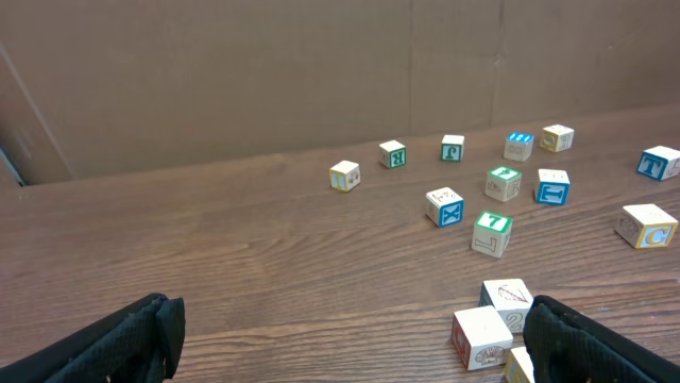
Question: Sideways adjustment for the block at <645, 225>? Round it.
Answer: Right: 11 inches

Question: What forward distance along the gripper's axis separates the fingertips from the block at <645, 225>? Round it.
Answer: 8 inches

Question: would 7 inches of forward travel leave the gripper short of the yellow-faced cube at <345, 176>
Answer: Yes

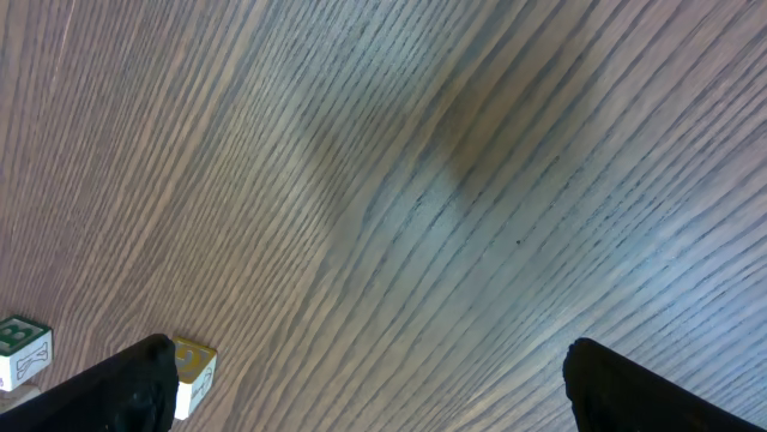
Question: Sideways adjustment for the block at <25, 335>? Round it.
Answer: Left: 9 inches

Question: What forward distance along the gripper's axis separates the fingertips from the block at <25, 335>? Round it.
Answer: 5 inches

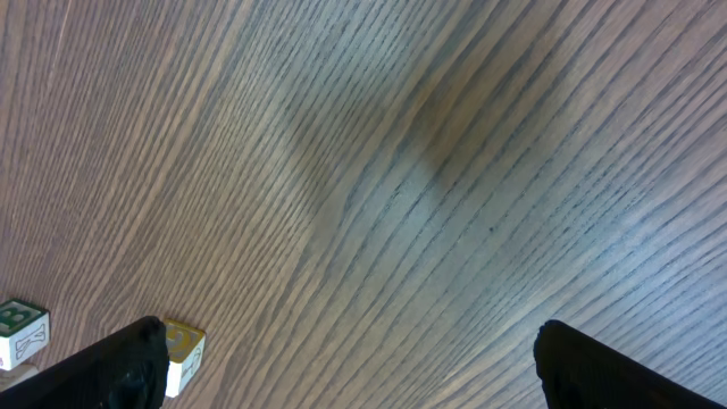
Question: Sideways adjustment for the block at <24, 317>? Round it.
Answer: Left: 9 inches

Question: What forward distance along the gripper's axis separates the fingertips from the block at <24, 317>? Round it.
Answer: 5 inches

